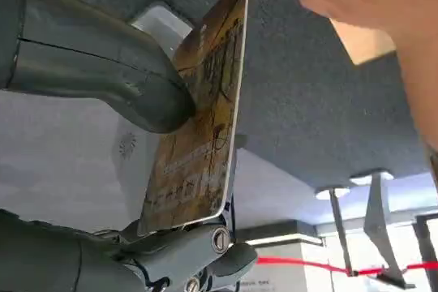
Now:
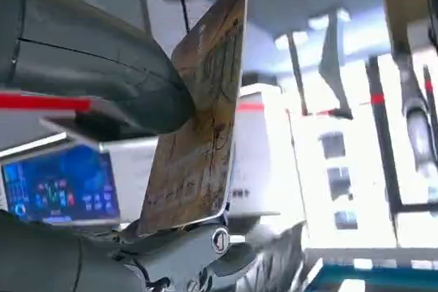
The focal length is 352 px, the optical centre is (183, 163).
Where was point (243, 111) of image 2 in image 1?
[281, 264]
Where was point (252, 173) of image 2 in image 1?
out of view
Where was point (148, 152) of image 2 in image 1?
hidden
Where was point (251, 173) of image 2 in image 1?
out of view
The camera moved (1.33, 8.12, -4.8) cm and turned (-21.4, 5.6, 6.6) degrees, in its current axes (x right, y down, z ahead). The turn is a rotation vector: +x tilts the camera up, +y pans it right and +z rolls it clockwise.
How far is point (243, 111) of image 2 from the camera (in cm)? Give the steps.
Match in image 1: (281, 264)
Lens distortion: small
With the camera's turn undone = (281, 264) rotated by (21.4, -5.6, -6.6) degrees = (245, 120)
Parallax in y = 120 - 111 = 9 px, too small to triangulate
Depth by eye ≈ 487.5 cm
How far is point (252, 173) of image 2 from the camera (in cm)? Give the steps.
Match in image 1: out of view, so can't triangulate
Depth by eye ≈ 487.5 cm
